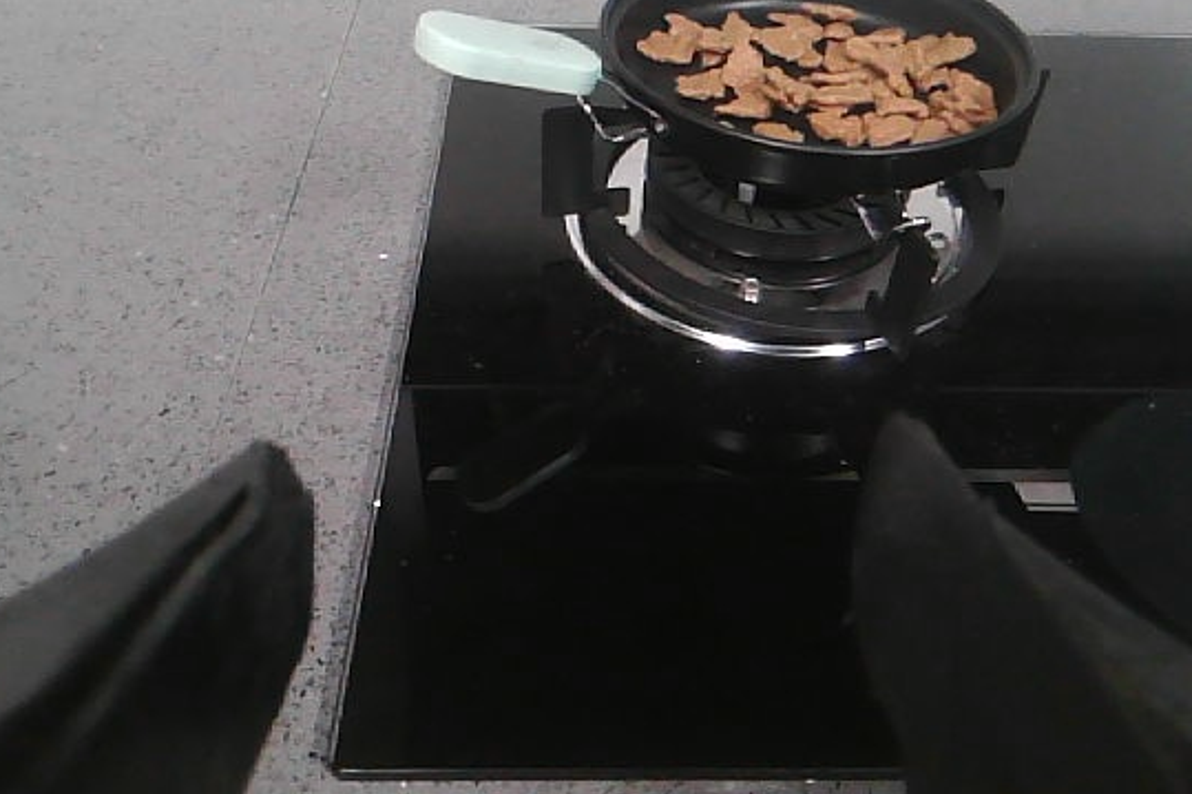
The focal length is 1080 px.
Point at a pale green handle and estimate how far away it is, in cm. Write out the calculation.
Pixel: (467, 47)
Opposite edges: (416, 36), (601, 73)
Size in pixels = sqrt((601 - 416)**2 + (73 - 36)**2) = 189 px
Real size ~ 6.1 cm
Depth = focal length * real size / size in pixels = 1080 * 6.1 / 189 = 34.9 cm
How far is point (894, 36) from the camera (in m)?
0.454
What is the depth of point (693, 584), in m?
0.331
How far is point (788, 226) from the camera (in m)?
0.410
